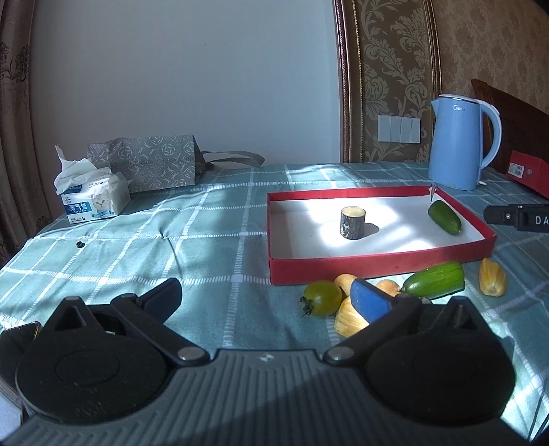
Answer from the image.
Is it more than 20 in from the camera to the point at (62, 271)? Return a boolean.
False

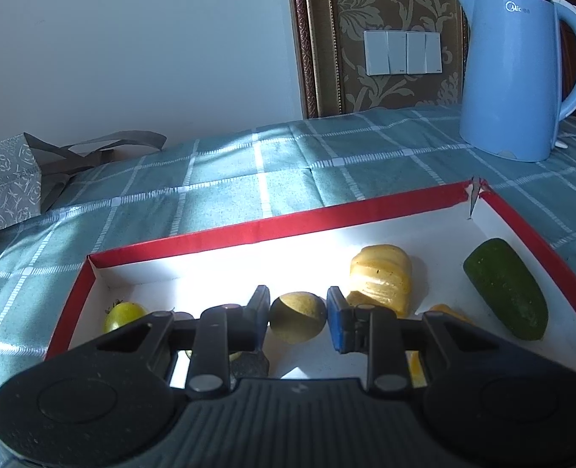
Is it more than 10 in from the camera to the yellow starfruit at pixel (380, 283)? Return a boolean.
False

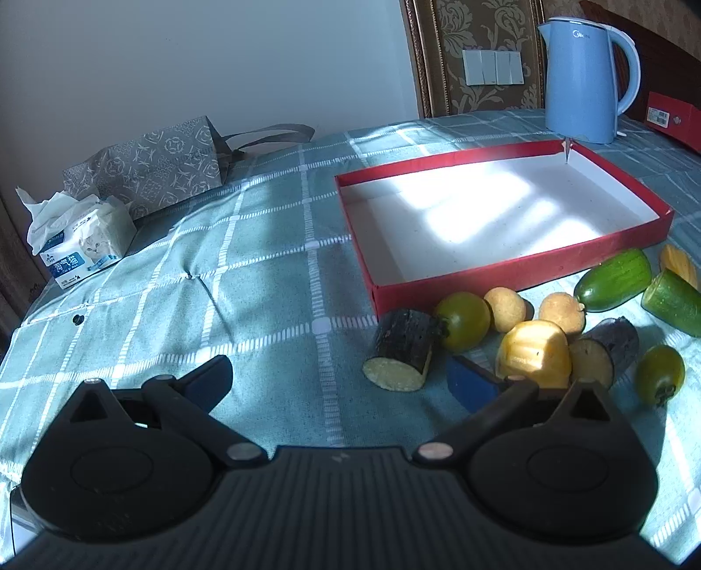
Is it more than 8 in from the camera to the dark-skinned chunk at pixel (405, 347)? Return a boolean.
False

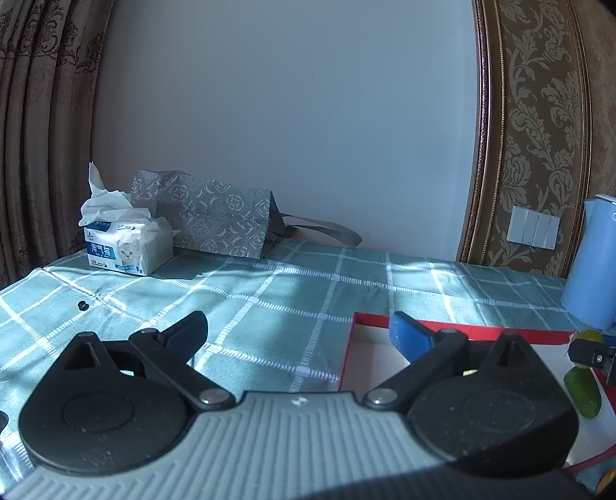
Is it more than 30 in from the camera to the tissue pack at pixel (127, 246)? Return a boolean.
False

